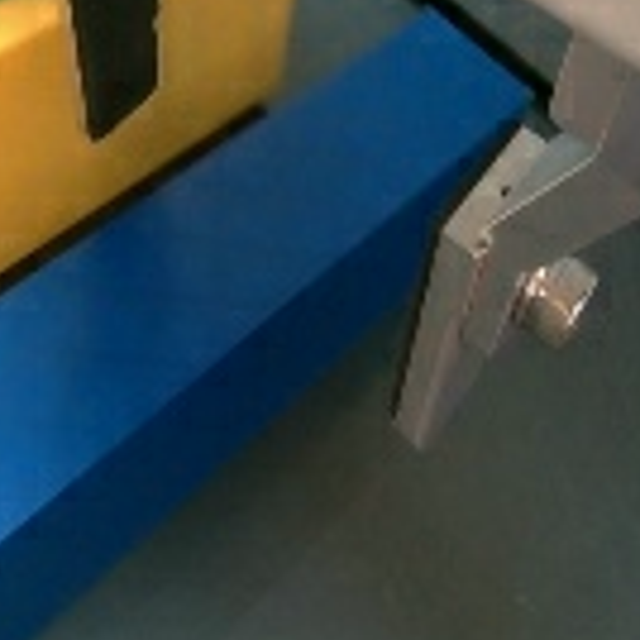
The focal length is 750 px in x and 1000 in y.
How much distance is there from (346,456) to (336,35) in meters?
0.137

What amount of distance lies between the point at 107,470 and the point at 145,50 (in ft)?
0.275

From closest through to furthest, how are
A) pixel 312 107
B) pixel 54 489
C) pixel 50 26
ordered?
pixel 54 489, pixel 50 26, pixel 312 107

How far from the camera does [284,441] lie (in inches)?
7.45

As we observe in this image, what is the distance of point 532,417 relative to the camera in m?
0.210

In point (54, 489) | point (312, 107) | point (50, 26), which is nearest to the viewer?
point (54, 489)

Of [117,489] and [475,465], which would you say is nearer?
[117,489]

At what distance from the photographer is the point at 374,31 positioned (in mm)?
287

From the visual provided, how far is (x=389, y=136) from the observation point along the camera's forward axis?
197 millimetres

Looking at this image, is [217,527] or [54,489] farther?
[217,527]

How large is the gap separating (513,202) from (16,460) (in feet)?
0.298

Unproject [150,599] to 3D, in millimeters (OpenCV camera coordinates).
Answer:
(-38, 47, 161)

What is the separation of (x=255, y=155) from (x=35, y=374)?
0.070 metres

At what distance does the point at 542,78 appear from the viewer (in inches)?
10.78

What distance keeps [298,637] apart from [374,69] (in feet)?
0.380

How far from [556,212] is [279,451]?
0.311ft

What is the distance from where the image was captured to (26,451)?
0.132 meters

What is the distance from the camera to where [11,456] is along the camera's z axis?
13.0cm

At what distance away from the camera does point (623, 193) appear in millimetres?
104

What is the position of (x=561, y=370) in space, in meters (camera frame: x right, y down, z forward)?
(0.067, 0.011, 0.221)

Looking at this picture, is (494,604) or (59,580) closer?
(59,580)

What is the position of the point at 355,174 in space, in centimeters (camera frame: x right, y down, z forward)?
(0.8, -2.6, 18.7)

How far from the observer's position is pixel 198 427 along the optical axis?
160mm
